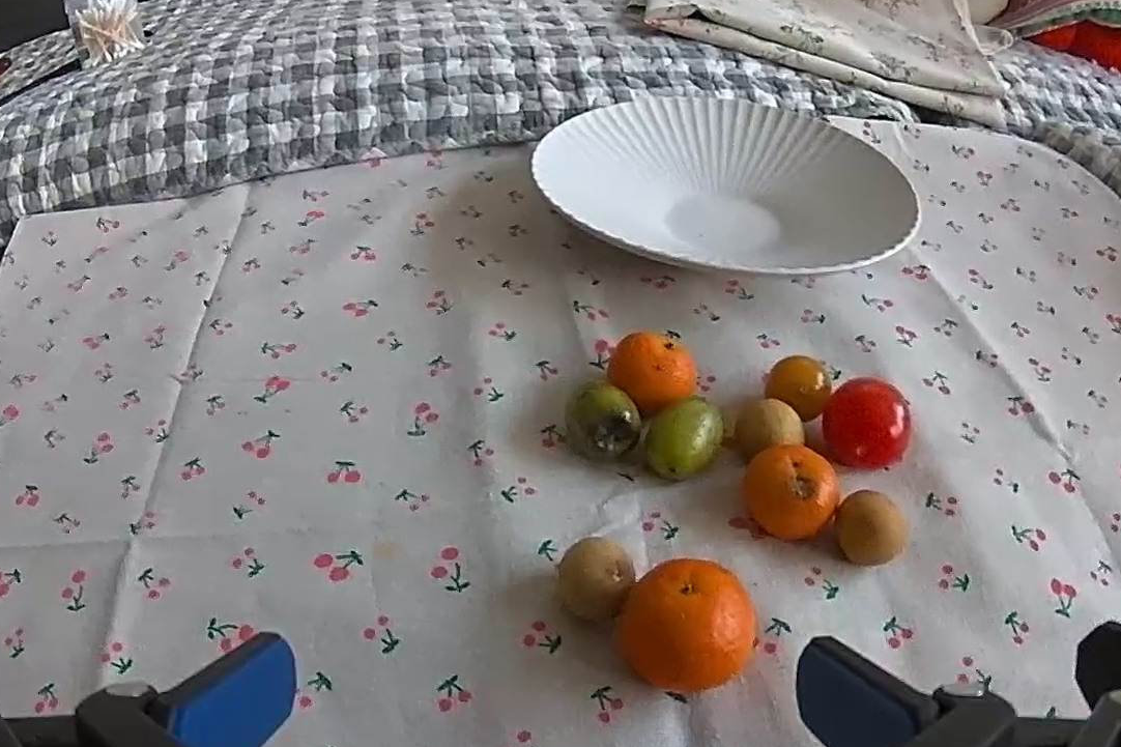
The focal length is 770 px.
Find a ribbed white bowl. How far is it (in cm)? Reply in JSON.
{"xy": [723, 190], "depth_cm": 44.3}
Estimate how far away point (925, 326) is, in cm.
36.4
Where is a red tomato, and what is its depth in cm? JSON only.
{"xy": [865, 423], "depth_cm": 28.4}
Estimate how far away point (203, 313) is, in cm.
38.3
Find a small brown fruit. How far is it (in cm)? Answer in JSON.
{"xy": [596, 578], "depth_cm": 24.4}
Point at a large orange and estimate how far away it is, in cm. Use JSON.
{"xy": [687, 625], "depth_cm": 21.7}
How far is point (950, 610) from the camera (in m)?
0.249
